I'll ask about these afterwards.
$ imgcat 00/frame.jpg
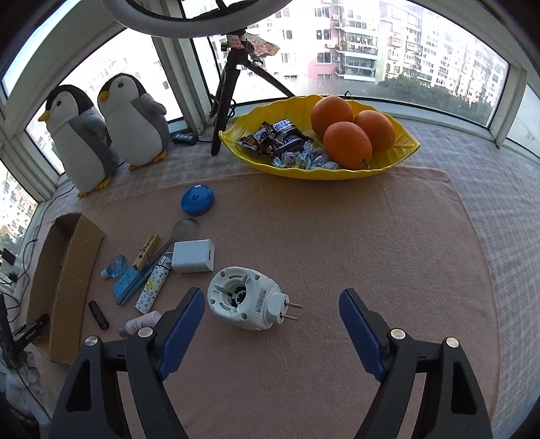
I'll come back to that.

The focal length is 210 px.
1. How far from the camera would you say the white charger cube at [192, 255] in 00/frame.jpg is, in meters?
0.226 meters
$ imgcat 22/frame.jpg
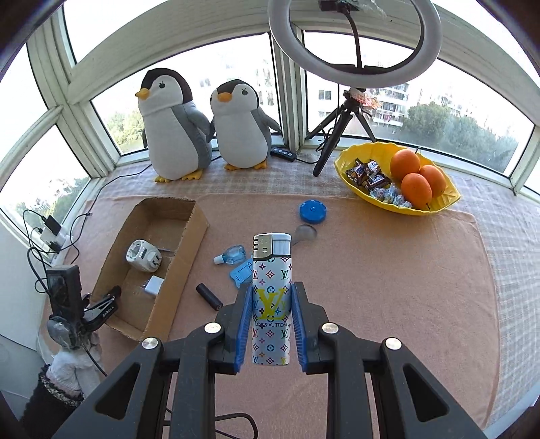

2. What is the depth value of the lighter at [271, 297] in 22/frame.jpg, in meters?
0.112 meters
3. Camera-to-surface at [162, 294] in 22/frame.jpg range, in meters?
0.267 meters
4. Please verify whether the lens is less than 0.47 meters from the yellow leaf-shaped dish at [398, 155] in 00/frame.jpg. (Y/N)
Y
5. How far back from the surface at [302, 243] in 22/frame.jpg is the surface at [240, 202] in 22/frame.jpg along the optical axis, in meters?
0.070 meters
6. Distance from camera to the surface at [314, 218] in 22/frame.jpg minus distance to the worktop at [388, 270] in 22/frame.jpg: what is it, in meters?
0.062 meters
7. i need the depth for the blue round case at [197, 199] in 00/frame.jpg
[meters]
0.280 meters
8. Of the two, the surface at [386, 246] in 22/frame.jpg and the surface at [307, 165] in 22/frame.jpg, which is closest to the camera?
The surface at [386, 246] in 22/frame.jpg
